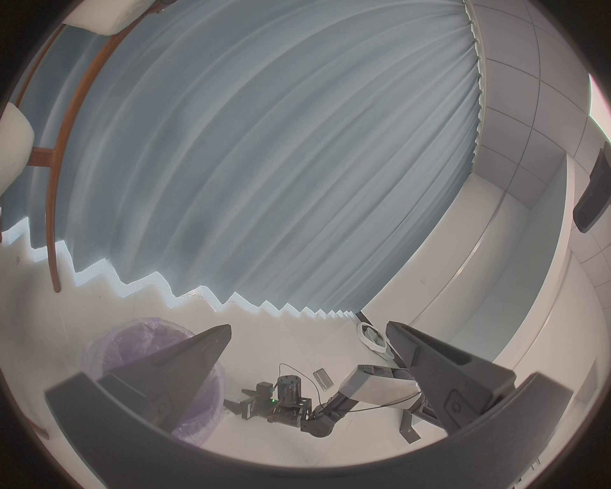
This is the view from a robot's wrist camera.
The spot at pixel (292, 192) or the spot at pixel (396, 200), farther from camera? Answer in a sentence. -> Seen from the camera, of the spot at pixel (292, 192) and the spot at pixel (396, 200) the further one is the spot at pixel (396, 200).
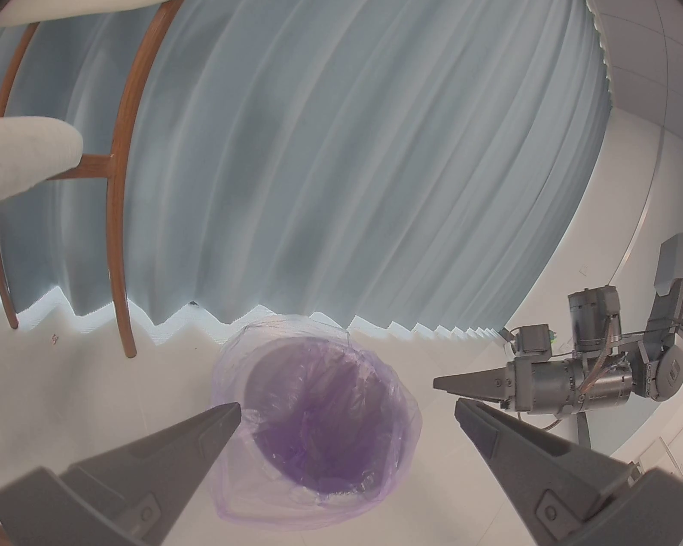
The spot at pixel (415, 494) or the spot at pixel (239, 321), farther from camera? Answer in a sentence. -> Seen from the camera, of the spot at pixel (415, 494) and the spot at pixel (239, 321) the further one is the spot at pixel (239, 321).
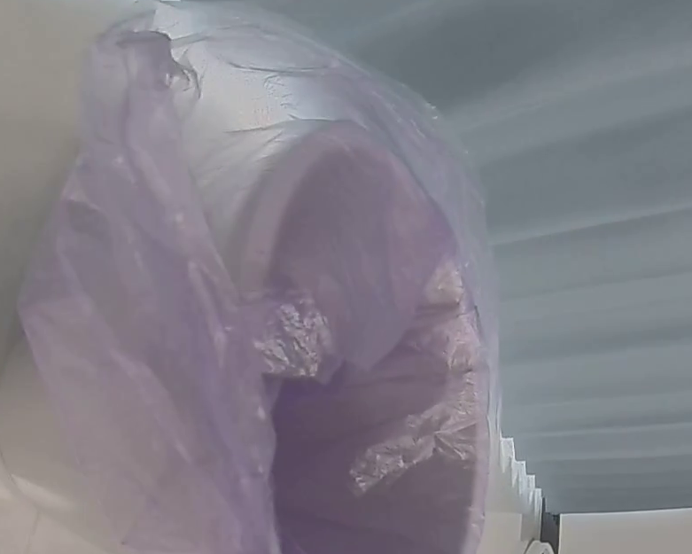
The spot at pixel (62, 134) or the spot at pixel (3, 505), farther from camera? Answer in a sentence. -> Seen from the camera, of the spot at pixel (62, 134) and the spot at pixel (3, 505) the further one is the spot at pixel (62, 134).
